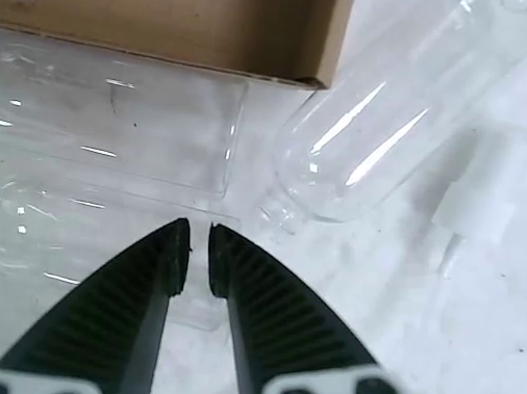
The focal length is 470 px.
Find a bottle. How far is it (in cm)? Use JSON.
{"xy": [353, 142], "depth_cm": 19.5}
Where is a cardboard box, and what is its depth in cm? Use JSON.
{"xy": [247, 5], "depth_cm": 18.4}
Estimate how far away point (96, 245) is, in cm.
20.2
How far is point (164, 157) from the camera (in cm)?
19.2
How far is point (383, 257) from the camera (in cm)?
20.1
